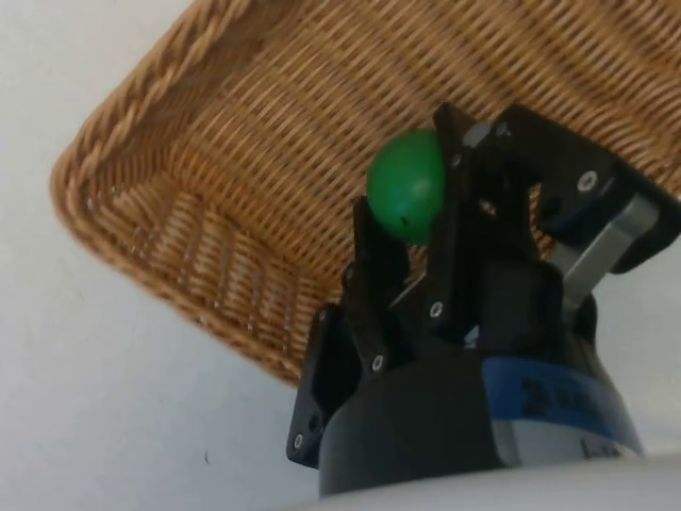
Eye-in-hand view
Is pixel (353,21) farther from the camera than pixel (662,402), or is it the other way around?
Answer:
Pixel (662,402)
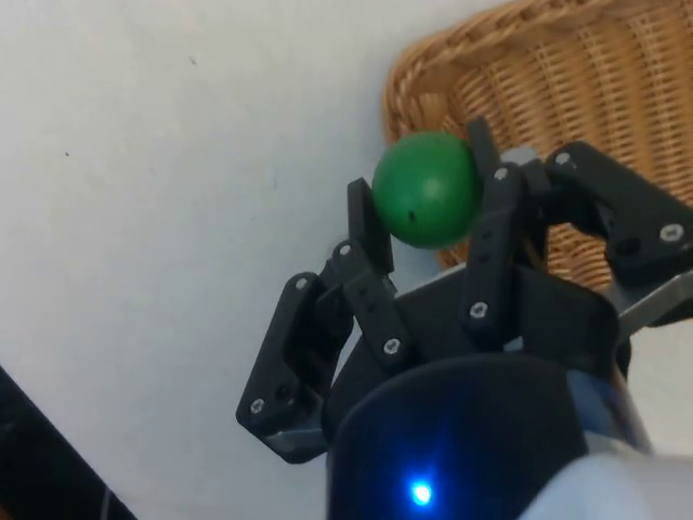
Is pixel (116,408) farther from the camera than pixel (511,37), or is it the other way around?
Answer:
Pixel (116,408)
